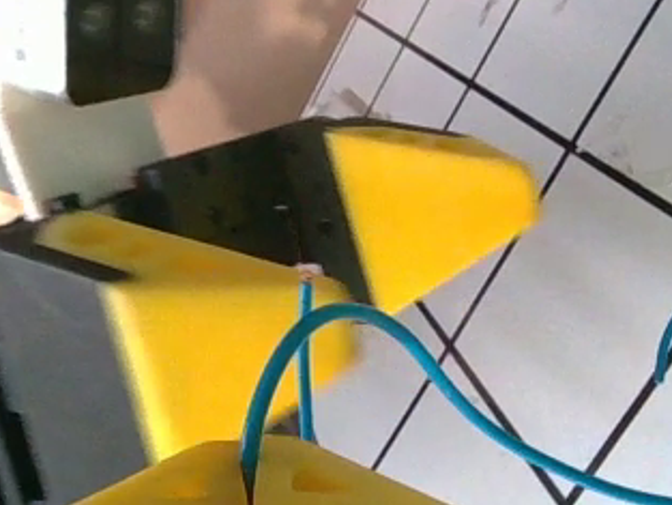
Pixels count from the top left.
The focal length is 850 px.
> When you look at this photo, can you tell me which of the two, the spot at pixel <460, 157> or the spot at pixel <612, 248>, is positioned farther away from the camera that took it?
spot at pixel <612, 248>
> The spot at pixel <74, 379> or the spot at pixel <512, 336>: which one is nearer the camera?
spot at pixel <74, 379>
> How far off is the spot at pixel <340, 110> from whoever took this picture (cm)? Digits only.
55.1
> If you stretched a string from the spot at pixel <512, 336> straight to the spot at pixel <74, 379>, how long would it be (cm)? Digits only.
23.8
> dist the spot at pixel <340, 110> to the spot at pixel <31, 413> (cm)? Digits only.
41.9
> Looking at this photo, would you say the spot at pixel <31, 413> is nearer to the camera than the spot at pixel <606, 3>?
yes
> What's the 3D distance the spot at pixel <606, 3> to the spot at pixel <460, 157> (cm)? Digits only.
18.4
